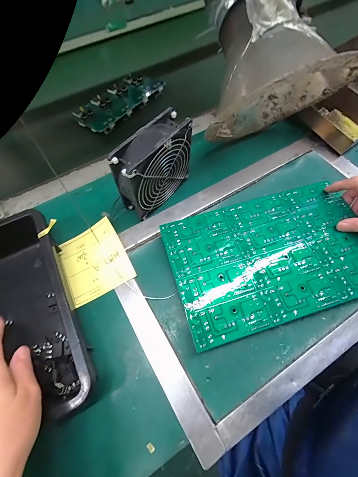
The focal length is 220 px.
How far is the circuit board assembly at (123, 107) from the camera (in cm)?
48.0
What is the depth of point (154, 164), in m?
0.305
